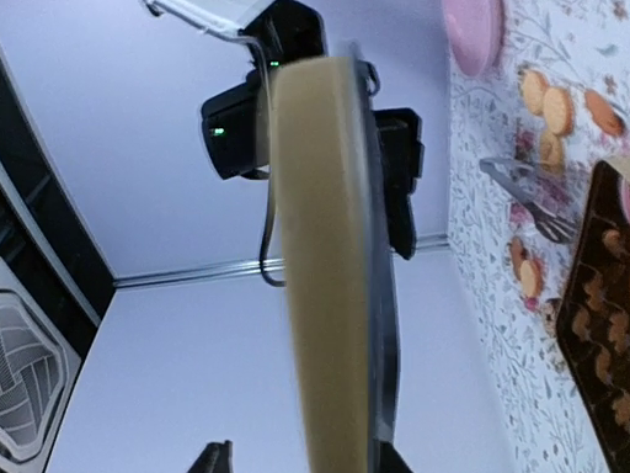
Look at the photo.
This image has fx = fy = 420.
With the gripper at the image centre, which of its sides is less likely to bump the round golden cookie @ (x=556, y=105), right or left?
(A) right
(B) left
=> B
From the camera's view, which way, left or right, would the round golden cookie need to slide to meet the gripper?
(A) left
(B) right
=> A
